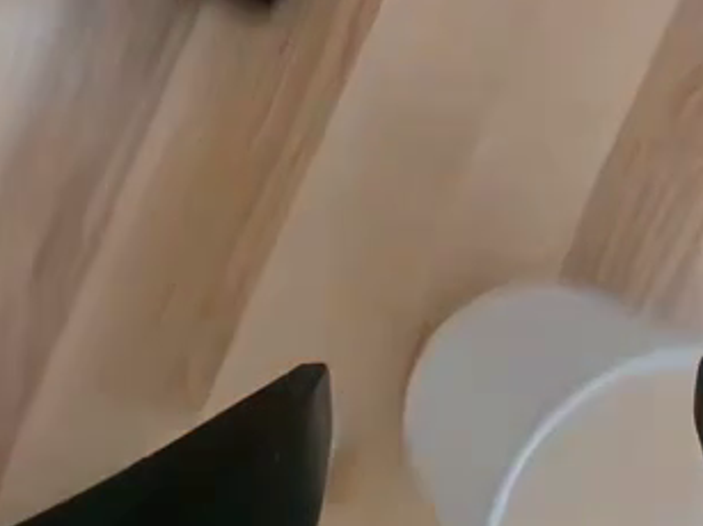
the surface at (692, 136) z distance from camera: 24.9 centimeters.
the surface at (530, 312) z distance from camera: 21.8 centimeters.
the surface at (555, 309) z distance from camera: 21.6 centimeters.
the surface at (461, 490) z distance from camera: 18.0 centimeters.
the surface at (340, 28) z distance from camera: 22.0 centimeters.
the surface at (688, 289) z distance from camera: 26.0 centimeters.
